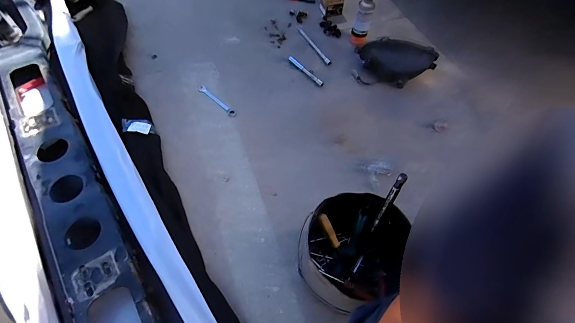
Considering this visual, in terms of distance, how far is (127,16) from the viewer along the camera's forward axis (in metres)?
1.24

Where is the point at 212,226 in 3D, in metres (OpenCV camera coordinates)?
(-0.207, 0.180, 0.820)

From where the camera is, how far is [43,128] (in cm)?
85.8

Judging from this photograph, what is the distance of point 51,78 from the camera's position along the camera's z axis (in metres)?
0.97

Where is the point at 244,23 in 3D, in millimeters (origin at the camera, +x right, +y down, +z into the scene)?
(-182, -590, 1273)

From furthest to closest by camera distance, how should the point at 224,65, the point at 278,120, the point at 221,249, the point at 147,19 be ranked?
the point at 147,19 > the point at 224,65 > the point at 278,120 > the point at 221,249

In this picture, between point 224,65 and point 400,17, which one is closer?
point 224,65

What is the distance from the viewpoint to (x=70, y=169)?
31.59 inches

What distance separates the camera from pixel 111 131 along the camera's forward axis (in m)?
0.87

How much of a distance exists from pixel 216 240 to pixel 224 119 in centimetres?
40.8

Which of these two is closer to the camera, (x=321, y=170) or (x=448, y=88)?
(x=321, y=170)

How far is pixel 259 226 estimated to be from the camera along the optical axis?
82.5 centimetres

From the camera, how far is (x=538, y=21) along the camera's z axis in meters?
1.13

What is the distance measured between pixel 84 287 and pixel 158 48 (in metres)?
0.88

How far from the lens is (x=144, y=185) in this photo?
2.643ft

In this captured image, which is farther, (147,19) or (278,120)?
(147,19)

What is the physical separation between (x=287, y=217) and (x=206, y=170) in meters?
0.28

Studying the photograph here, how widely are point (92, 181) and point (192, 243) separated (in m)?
0.32

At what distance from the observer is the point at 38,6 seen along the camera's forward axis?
114.2 centimetres

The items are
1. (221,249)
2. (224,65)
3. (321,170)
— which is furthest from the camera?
(224,65)

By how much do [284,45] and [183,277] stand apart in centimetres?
91.6

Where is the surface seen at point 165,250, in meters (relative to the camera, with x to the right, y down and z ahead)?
(-0.292, 0.214, 0.716)

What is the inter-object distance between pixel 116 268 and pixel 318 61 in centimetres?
93.7
